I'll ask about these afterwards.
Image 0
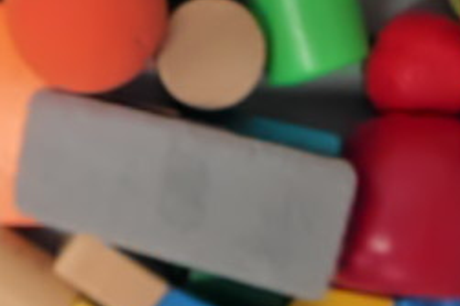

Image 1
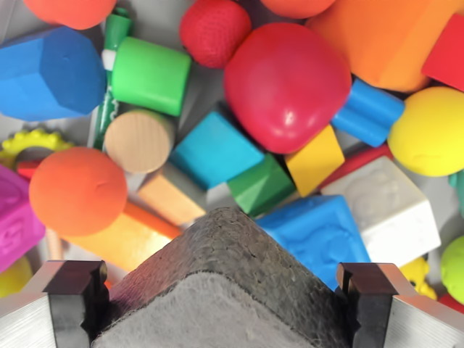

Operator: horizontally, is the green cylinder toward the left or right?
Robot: left
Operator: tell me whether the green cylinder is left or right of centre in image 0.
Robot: right
